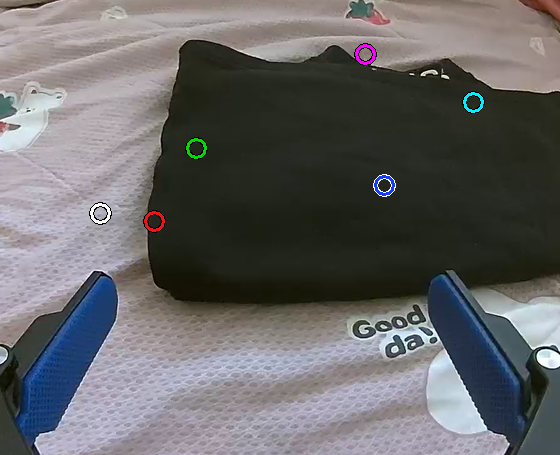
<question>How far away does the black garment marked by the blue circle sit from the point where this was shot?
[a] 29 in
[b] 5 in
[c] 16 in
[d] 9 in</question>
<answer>d</answer>
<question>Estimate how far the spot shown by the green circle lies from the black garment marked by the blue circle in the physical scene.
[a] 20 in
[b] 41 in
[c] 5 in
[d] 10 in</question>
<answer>c</answer>
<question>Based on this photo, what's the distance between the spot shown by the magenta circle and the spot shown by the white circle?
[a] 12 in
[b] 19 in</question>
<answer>a</answer>
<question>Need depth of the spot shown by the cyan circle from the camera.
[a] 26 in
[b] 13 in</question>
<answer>b</answer>
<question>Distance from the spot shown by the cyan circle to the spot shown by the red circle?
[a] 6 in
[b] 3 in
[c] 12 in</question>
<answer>c</answer>
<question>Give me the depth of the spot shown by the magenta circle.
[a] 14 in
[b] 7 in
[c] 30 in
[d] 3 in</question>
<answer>a</answer>
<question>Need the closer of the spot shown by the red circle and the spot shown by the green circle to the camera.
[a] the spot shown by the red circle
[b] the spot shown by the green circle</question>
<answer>a</answer>
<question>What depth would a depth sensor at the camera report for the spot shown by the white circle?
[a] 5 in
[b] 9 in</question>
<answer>b</answer>
